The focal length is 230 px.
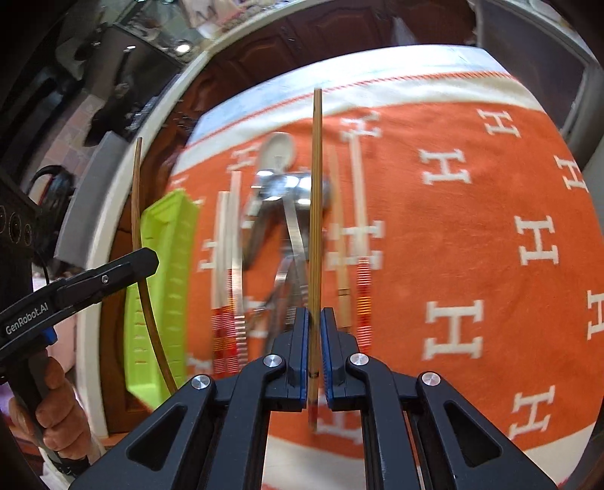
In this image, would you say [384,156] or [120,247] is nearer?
[384,156]

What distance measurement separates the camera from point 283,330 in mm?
200

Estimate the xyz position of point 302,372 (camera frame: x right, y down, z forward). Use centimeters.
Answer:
(-0.4, 3.9, 7.4)

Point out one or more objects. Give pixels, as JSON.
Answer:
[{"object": "pale chopstick", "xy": [315, 211]}]

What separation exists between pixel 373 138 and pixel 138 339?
1.408ft

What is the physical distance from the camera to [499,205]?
5.91 inches

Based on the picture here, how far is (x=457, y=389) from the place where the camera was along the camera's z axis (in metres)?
0.129

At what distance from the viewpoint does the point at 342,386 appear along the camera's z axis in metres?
0.069

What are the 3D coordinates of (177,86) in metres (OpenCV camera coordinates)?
(-0.436, -0.558, 0.494)

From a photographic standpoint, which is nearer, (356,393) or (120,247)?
(356,393)

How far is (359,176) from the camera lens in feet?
0.706

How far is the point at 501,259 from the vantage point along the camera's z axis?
0.460ft

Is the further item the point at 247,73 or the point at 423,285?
the point at 247,73

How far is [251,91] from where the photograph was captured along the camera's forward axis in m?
0.399

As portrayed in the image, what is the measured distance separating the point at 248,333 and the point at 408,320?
15.1 centimetres

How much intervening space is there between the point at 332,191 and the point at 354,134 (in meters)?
0.080

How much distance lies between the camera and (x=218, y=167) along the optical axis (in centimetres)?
32.8

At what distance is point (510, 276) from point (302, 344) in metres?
0.168
